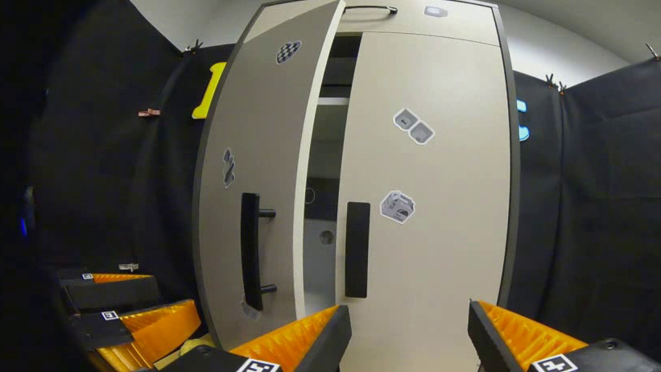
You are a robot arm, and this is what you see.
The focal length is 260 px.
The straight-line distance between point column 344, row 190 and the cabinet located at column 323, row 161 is 329 millimeters.
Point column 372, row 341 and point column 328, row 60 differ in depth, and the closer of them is point column 372, row 341.
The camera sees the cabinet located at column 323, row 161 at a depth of 663 millimeters.
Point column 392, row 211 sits 331 millimeters from the camera.
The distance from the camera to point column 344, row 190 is 346 millimeters.
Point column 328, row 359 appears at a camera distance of 98 millimeters.
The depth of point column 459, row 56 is 334 millimeters.
